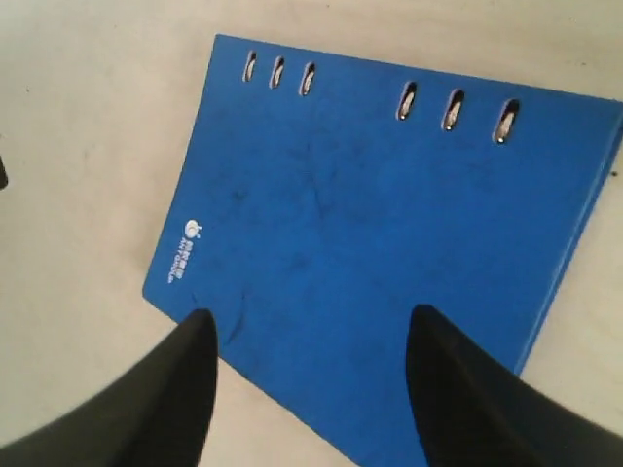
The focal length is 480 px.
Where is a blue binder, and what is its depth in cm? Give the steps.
Pixel: (353, 190)
Endpoints: (318, 433), (423, 70)
Size in the image = sqrt((423 - 318)**2 + (433 - 70)**2) = 378 px
Real size ~ 15.3 cm
Depth = focal length * real size / size in the image = 480 * 15.3 / 378 = 19.4 cm
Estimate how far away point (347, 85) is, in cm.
20.8
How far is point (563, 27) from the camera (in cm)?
17.6
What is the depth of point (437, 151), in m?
0.180
